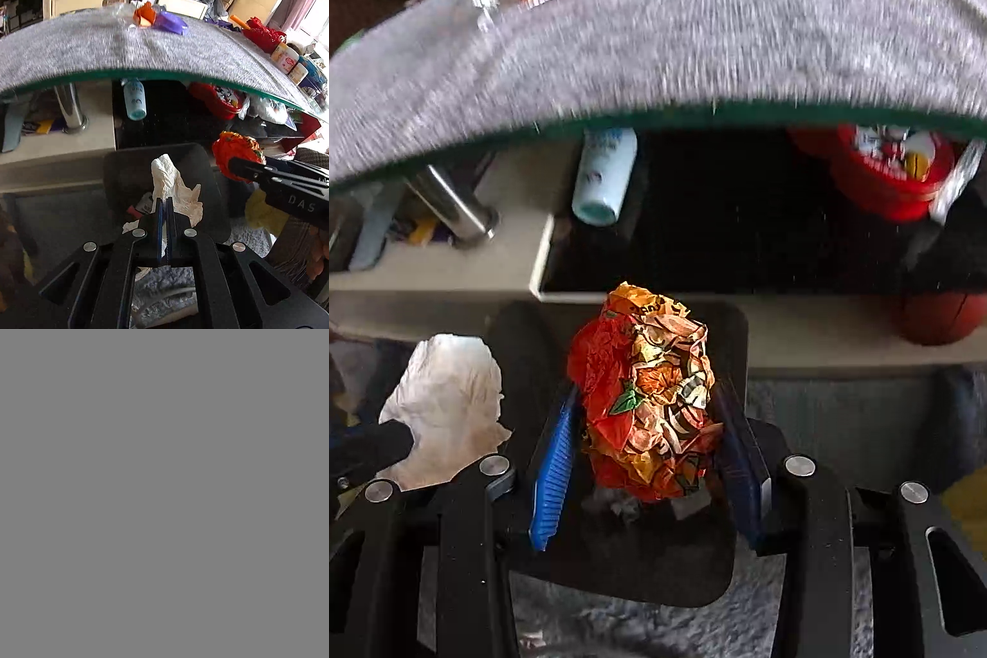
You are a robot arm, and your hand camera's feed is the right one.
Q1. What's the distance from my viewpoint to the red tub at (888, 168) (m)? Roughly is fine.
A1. ~0.24 metres

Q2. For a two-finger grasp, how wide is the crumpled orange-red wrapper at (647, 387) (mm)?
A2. ~37 millimetres

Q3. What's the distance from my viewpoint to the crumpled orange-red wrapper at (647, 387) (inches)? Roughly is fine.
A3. ~4 inches

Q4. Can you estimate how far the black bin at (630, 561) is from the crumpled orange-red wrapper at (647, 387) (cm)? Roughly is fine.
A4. ~16 centimetres

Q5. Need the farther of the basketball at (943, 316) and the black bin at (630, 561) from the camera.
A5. The basketball

